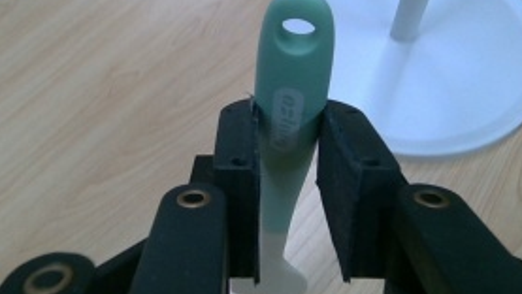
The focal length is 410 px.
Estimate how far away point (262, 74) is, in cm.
9.8
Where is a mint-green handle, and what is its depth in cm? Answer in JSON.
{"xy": [294, 55], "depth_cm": 9.1}
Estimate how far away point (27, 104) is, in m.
0.34
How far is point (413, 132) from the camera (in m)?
0.28
